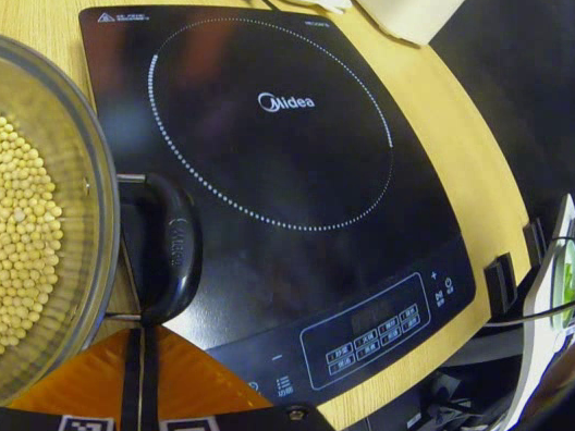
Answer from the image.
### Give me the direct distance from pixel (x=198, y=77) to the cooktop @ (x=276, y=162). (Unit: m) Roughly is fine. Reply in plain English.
About 0.08 metres apart.

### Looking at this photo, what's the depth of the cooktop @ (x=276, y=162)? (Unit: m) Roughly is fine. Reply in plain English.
Roughly 0.20 metres.

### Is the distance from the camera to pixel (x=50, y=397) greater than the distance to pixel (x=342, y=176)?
No

